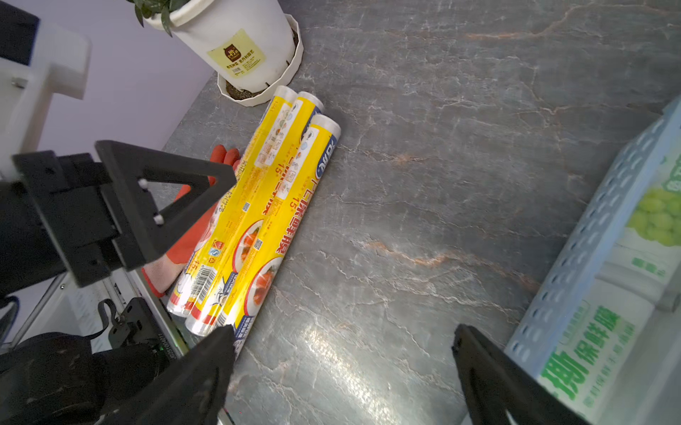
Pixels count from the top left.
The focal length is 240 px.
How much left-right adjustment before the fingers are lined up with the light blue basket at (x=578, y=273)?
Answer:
Estimate: 14.4 centimetres to the right.
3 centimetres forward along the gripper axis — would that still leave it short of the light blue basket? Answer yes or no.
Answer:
Yes.
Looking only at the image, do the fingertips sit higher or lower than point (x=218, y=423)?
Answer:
The fingertips are higher in the image.
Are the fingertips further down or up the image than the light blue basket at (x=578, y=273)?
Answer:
In the image, the fingertips appear further down.
